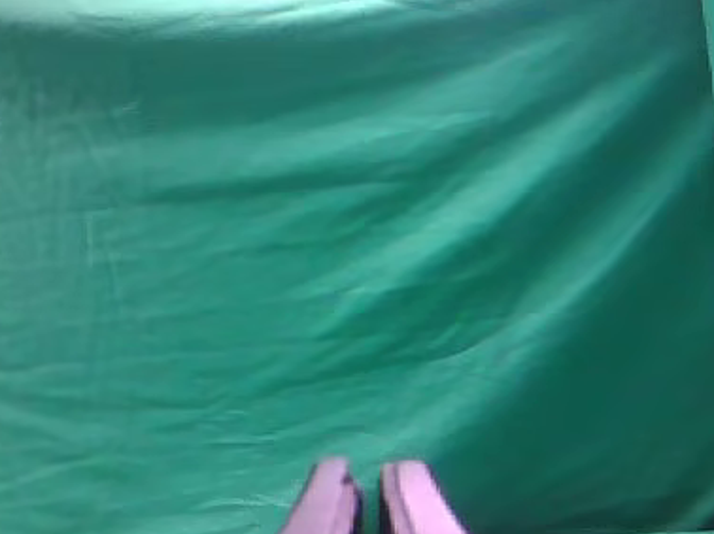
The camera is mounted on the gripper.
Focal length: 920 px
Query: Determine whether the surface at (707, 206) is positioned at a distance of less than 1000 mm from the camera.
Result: Yes
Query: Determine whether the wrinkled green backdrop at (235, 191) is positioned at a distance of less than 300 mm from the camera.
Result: No
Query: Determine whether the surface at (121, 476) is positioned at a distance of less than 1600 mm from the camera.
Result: Yes
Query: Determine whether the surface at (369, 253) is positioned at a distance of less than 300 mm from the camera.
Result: No
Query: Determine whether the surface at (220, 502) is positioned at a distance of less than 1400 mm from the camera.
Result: Yes
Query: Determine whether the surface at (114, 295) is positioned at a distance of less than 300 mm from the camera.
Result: No
